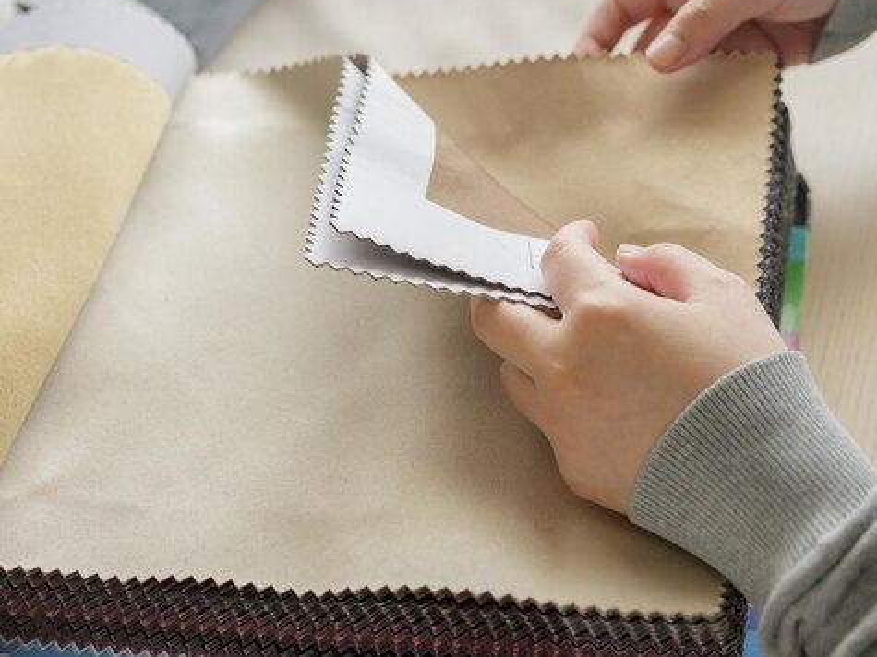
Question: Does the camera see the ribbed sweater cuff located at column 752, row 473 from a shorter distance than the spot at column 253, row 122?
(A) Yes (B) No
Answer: (A)

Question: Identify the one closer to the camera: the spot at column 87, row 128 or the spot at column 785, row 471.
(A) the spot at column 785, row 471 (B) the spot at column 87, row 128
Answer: (A)

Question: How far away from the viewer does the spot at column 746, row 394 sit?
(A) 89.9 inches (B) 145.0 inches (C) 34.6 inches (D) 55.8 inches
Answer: (C)

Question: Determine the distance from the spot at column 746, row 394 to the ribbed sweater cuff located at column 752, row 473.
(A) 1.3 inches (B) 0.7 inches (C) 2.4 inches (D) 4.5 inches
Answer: (A)

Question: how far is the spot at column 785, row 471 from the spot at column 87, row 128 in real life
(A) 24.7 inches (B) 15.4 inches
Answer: (B)

